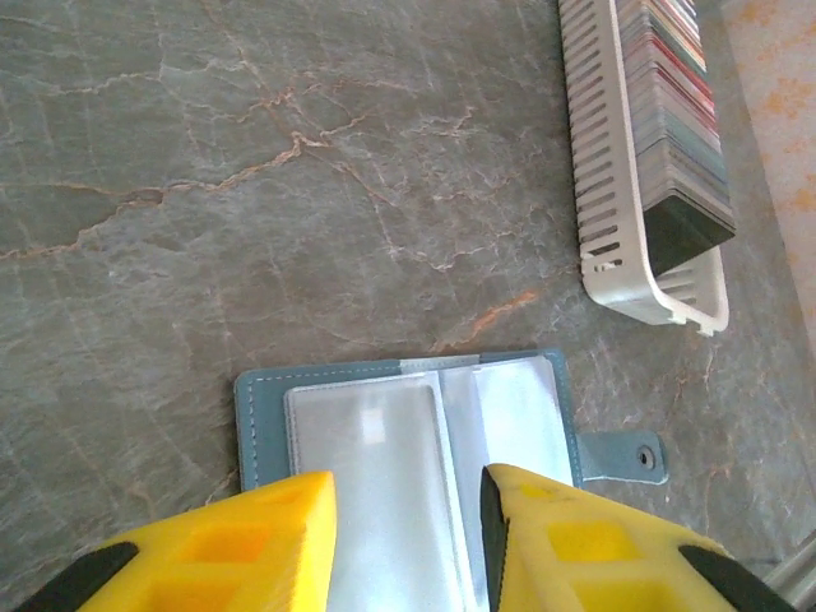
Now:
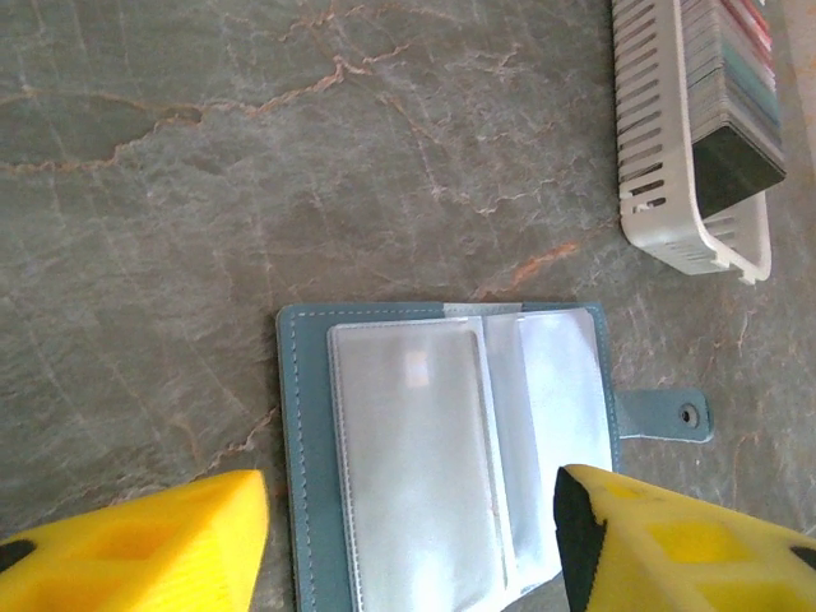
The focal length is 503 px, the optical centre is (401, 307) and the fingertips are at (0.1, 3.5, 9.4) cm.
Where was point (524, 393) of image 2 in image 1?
[482, 441]
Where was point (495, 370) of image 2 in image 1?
[452, 421]
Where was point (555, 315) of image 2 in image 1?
[512, 364]
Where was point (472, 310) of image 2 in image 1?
[430, 364]
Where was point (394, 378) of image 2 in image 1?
[351, 436]
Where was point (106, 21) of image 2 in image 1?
[72, 117]
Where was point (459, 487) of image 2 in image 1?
[418, 538]
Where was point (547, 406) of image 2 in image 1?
[506, 453]
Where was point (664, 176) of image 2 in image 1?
[620, 239]
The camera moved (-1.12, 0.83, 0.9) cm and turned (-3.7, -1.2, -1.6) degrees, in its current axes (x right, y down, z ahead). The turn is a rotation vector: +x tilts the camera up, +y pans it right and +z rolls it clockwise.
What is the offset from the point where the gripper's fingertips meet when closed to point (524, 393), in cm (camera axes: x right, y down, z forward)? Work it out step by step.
Match in image 1: (482, 441)
Lens distortion: small
Without the rotation = (482, 441) rotated by (3.7, 1.2, 1.6) degrees = (488, 409)
Parallax in x = 488 − 524 = -36 px
Pixels from centre = 488 − 401 = 87 px
Depth = (focal length × move right − pixels from centre × move ahead) / parallax = (503 × (-1.12) − 87 × 0.9) / (-36) = (-563.36 − 78.3) / (-36) = -641.66 / (-36) = 17.8 cm
Right of the camera = (x − centre x) × depth / focal length = (524 − 401) × 17.8 / 503 = 4.4 cm
Down from the camera = (y − centre y) × depth / focal length = (393 − 307) × 17.8 / 503 = 3.0 cm
From the fingertips = (right, down, depth) − fingertips = (4.4, 3.0, 17.8) − (0.1, 3.5, 9.4) = (4.3, -0.5, 8.4) cm
Between the fingers? no
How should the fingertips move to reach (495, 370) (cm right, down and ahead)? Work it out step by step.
Match in image 1: (452, 421)
Lens distortion: small
Without the rotation = (452, 421) rotated by (3.7, 1.2, 1.6) degrees = (459, 389)
Parallax in x = 459 − 495 = -36 px
Pixels from centre = 459 − 401 = 58 px
Depth = (focal length × move right − pixels from centre × move ahead) / parallax = (503 × (-1.12) − 58 × 0.9) / (-36) = (-563.36 − 52.2) / (-36) = -615.56 / (-36) = 17.1 cm
Right of the camera = (x − centre x) × depth / focal length = (495 − 401) × 17.1 / 503 = 3.2 cm
Down from the camera = (y − centre y) × depth / focal length = (370 − 307) × 17.1 / 503 = 2.1 cm
From the fingertips = (right, down, depth) − fingertips = (3.2, 2.1, 17.1) − (0.1, 3.5, 9.4) = (3.1, -1.4, 7.7) cm
Between the fingers? no
